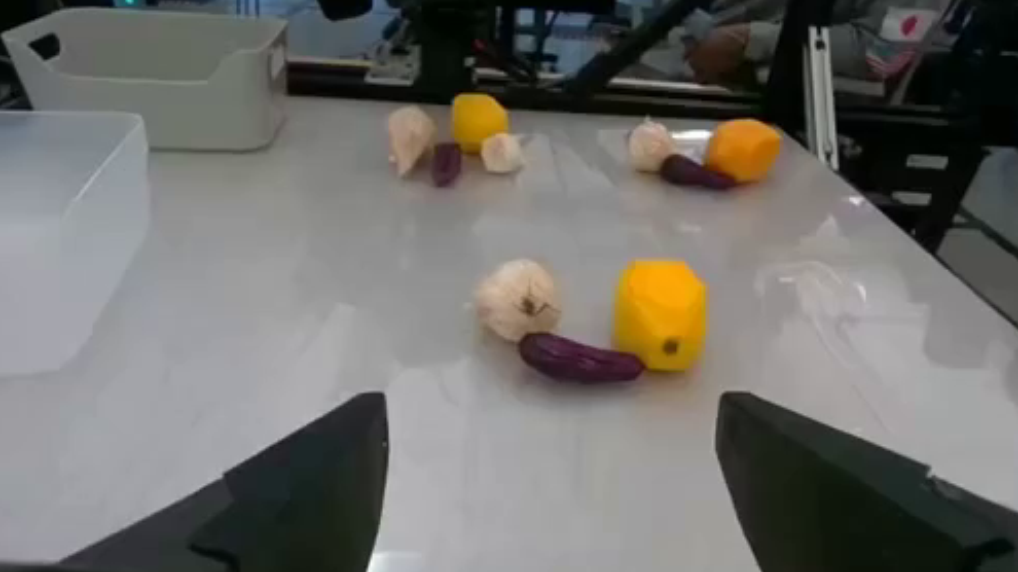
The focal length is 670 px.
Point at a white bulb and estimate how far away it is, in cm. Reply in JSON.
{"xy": [517, 301], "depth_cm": 33.6}
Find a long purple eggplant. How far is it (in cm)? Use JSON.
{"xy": [566, 361], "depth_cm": 31.7}
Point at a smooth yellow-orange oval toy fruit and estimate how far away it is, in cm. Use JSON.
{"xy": [659, 332], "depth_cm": 31.9}
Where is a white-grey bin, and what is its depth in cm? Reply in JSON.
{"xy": [196, 91], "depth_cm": 51.6}
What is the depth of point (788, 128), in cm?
73.3
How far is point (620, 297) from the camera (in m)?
0.340
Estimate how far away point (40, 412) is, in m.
0.288
